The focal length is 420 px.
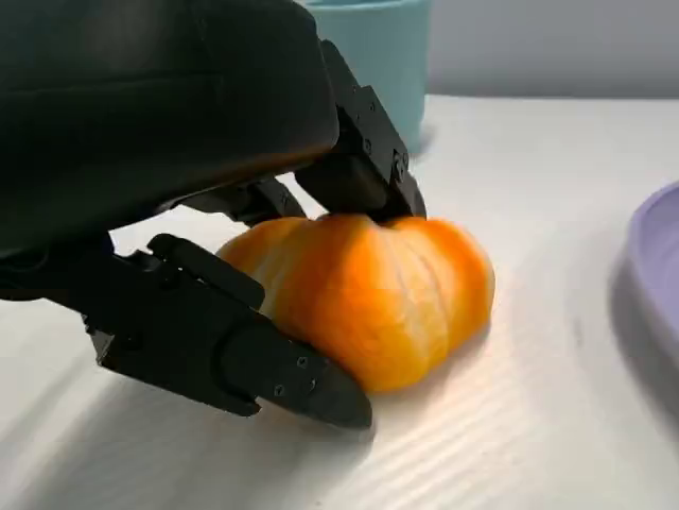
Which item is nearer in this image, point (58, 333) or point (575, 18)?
point (58, 333)

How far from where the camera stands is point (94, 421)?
0.152m

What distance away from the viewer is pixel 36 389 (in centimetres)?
16.8

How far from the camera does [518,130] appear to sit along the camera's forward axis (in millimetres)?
324

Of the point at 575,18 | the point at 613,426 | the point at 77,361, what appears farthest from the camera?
the point at 575,18

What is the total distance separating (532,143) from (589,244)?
12.7cm

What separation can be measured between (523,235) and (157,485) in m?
0.191

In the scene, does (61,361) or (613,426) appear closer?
(613,426)

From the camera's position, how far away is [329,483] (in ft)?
0.404

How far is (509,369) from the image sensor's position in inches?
5.83

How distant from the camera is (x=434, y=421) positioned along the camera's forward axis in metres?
0.137

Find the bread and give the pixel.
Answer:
(366,292)

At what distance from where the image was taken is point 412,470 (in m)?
0.124

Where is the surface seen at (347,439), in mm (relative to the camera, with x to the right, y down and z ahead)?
(1, 59, 135)

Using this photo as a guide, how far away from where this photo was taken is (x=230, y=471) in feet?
0.431

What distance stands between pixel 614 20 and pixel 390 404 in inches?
16.05

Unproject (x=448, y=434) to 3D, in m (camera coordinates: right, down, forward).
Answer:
(0.033, 0.057, 0.132)

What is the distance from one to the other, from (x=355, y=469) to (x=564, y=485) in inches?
2.32
